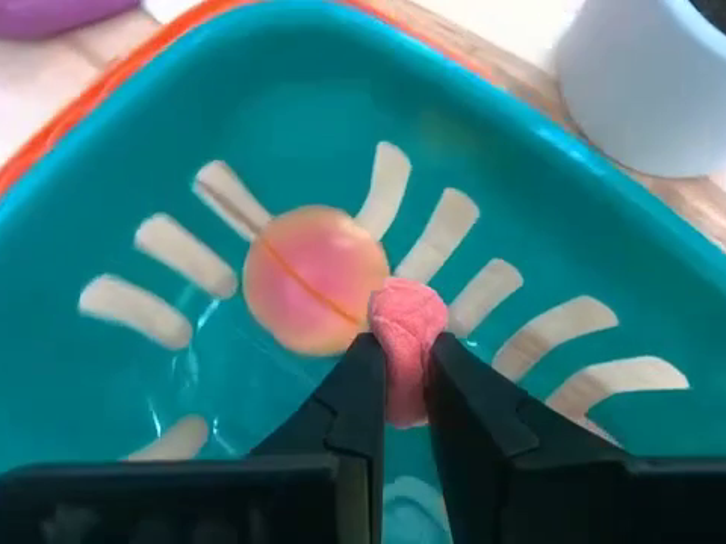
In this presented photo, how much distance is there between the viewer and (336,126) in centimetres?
16.2

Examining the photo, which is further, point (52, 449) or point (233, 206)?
point (233, 206)

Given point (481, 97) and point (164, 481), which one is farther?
point (481, 97)

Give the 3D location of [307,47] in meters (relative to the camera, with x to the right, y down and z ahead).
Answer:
(-0.015, -0.062, 0.136)

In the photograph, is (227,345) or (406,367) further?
(227,345)

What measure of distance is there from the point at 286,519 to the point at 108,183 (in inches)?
5.14

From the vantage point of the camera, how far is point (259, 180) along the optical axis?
17.9 cm

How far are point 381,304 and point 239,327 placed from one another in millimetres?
107

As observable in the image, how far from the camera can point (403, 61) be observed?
0.13 m

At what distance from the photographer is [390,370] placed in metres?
0.10

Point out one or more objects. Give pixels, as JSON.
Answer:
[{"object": "peach", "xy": [315, 280]}]

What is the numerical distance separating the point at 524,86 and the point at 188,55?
0.510ft

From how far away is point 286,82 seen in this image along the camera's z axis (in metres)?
0.15

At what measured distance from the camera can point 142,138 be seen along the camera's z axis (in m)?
0.14

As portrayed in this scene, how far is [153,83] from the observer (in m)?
0.13

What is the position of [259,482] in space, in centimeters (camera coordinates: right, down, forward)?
(-0.7, 1.5, 3.5)

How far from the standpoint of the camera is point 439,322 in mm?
112
